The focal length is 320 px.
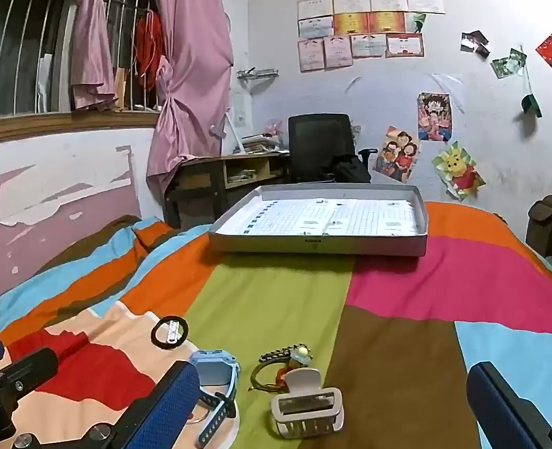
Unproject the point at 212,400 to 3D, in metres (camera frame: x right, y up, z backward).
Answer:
(-0.066, -0.161, -0.264)

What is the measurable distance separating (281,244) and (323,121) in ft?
6.369

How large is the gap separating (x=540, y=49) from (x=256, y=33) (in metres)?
2.313

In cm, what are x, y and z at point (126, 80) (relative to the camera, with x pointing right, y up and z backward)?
(-76.4, 73.2, -135.4)

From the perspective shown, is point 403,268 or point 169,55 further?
point 169,55

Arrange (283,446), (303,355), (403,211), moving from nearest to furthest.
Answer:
(283,446)
(303,355)
(403,211)

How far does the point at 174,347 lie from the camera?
367 mm

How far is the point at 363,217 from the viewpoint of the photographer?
0.558 meters

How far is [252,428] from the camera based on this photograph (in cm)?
23.9

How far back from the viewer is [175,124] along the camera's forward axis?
1.596 meters

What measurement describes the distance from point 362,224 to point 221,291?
0.260m

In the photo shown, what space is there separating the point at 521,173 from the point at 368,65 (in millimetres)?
1409

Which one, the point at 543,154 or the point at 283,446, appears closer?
the point at 283,446

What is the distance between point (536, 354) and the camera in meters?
0.242

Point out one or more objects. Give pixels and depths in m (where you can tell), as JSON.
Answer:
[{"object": "blue watch", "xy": [217, 379], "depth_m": 0.304}, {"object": "beaded keychain", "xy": [284, 363]}, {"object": "black chair", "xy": [319, 143], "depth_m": 2.169}, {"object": "grey shallow box", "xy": [318, 245], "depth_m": 0.457}, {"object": "silver clip", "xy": [171, 333], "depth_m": 0.388}, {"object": "pink curtain", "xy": [182, 53], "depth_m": 1.589}]

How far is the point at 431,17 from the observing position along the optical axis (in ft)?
6.080

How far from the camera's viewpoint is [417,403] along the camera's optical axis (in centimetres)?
23.1

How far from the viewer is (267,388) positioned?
11.56 inches
